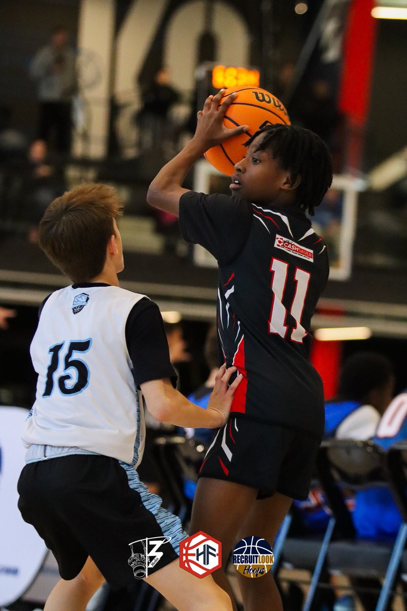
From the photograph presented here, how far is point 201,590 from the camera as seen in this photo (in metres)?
4.39

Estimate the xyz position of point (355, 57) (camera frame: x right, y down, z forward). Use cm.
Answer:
(261, -424, 2973)

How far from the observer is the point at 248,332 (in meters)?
4.90

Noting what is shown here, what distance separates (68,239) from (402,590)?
350cm

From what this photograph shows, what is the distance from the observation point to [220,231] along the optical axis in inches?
193

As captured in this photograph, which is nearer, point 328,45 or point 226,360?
point 226,360

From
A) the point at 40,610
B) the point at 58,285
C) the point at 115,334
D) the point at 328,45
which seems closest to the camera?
the point at 115,334

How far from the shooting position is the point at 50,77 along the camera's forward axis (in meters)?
27.4

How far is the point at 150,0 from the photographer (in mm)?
36312

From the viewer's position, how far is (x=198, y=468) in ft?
27.7

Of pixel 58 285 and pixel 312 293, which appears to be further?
pixel 58 285

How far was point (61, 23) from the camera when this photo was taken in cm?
3612

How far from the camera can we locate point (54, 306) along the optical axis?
497cm

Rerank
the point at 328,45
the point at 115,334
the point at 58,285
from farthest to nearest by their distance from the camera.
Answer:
1. the point at 328,45
2. the point at 58,285
3. the point at 115,334

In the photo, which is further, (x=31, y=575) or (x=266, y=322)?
(x=31, y=575)

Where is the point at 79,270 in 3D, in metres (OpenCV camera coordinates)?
(-0.36, -0.10, 4.98)

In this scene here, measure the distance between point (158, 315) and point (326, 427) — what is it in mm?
4182

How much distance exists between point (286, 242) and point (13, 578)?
3107mm

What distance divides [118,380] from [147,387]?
122mm

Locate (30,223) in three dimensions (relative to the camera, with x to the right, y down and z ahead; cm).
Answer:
(-234, -110, 2341)

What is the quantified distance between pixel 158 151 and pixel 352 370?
16.5 m

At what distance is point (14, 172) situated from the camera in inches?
929

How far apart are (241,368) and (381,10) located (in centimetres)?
2064
